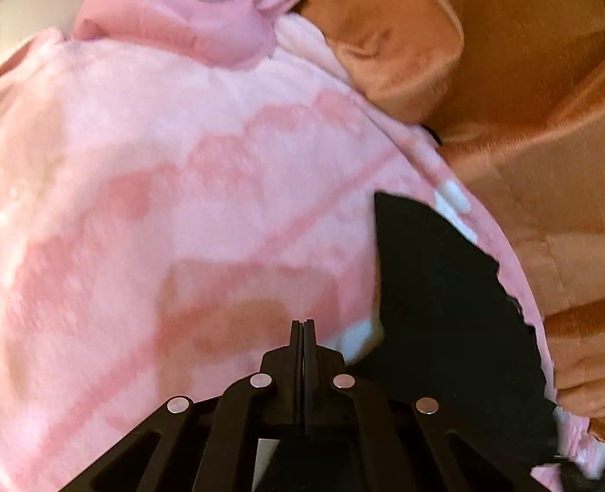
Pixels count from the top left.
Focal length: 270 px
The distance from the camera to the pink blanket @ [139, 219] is 0.118 m.
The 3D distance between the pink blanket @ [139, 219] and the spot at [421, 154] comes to 0.246 m.
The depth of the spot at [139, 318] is 0.102 m.
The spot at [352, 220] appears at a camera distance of 0.183 m.
